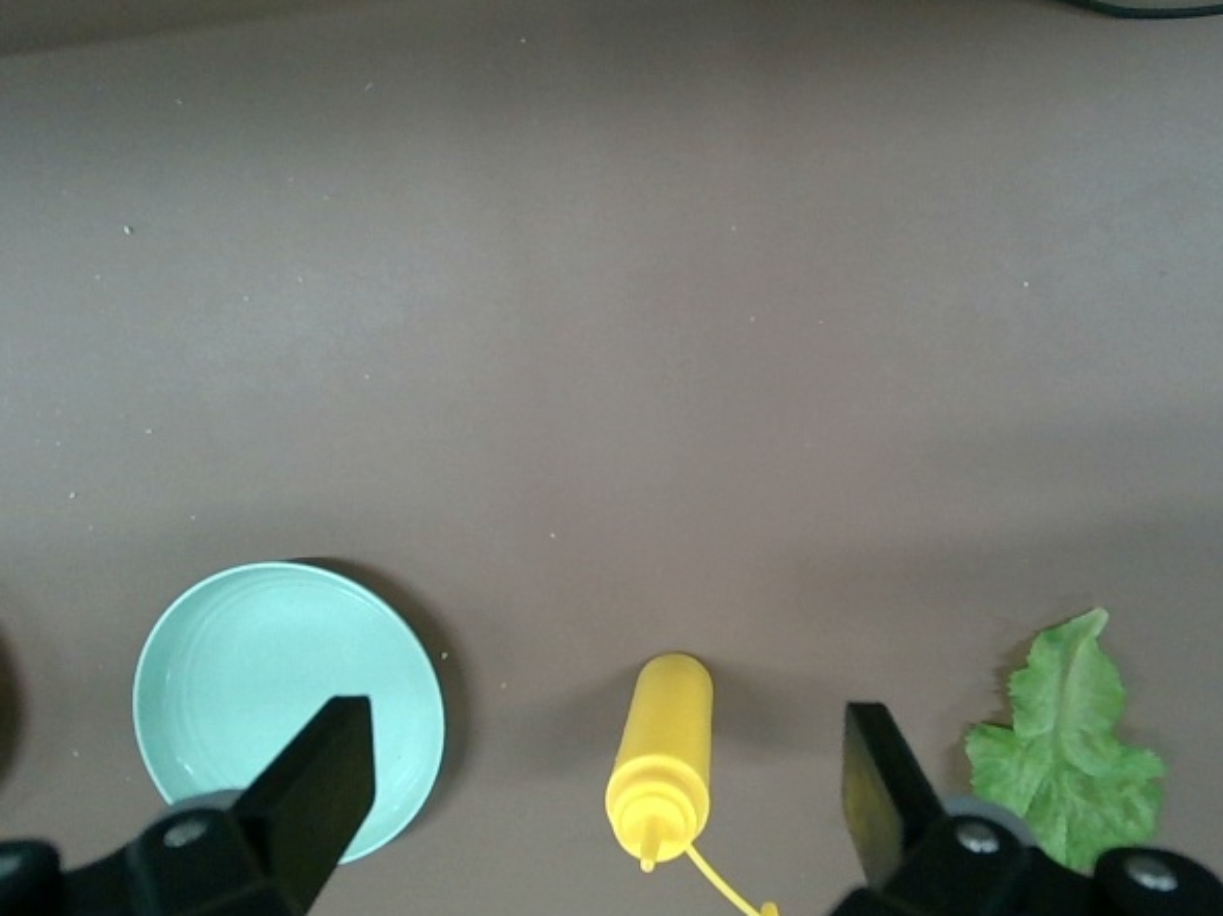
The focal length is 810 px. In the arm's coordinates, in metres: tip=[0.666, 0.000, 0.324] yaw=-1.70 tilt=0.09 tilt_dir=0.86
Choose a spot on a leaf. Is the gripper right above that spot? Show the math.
Leaf: at (1085, 788)
Going straight down, the gripper lands at: (686, 491)
Gap right in the picture ≈ 0.240 m
Gap up in the picture ≈ -0.180 m
Picture right, in the arm's axes = (cos(yaw), sin(yaw)) = (cos(-1.70), sin(-1.70)) = (-0.129, -0.992)
Picture up, in the arm's axes = (-sin(yaw), cos(yaw)) = (0.992, -0.129)
Move = gap right · picture right + gap up · picture up = 0.240 · (-0.129, -0.992) + (-0.180) · (0.992, -0.129) = (-0.210, -0.215) m
Target = tip + move = (0.666, 0.000) + (-0.210, -0.215) = (0.456, -0.215) m
Distance to move = √((-0.210)² + (-0.215)²) = 0.301 m
Lined up (within 0.02 m)? 0.301 ≥ 0.02, so no
